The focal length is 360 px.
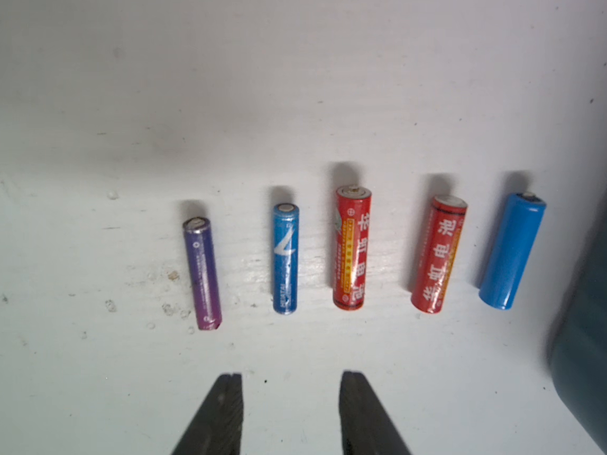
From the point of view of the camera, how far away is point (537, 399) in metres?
0.22

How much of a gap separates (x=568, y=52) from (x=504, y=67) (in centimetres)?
2.7

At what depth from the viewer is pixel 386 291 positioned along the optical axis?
0.545ft

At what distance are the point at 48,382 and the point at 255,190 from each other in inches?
4.61

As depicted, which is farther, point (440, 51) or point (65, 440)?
point (65, 440)

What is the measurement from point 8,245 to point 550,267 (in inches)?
9.16

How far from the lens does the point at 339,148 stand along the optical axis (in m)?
0.13

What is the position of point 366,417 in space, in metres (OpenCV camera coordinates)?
(0.013, 0.037, 0.080)

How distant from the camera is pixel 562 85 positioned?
5.46 inches

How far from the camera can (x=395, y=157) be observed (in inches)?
5.46

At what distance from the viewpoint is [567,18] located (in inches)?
5.02

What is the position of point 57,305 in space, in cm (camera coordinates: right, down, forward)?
(-9.5, 2.8, 13.9)

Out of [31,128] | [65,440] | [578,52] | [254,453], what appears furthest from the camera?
[254,453]

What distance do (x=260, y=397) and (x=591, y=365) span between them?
153 millimetres

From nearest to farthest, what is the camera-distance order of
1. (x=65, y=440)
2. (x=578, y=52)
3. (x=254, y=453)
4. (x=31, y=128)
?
(x=31, y=128), (x=578, y=52), (x=65, y=440), (x=254, y=453)

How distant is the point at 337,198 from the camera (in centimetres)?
13.3

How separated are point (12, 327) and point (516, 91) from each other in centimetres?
21.4

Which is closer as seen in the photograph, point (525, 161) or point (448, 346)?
point (525, 161)

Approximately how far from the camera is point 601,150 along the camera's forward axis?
15.6cm

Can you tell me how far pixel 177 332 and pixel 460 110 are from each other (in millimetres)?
143

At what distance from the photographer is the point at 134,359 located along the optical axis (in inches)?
6.15

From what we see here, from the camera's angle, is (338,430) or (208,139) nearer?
(208,139)

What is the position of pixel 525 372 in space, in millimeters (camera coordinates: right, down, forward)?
(123, 74, 208)
